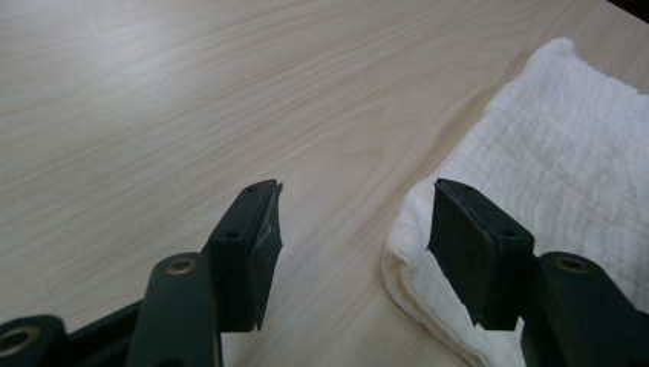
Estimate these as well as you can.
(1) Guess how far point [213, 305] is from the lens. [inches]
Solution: 2.3 inches.
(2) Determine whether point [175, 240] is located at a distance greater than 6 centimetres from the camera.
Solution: Yes.
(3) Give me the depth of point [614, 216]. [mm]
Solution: 199 millimetres.
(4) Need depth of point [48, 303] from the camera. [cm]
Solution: 11.5 centimetres.
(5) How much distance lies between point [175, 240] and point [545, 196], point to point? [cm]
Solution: 20.2 centimetres.
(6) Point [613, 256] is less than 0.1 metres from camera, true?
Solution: No.
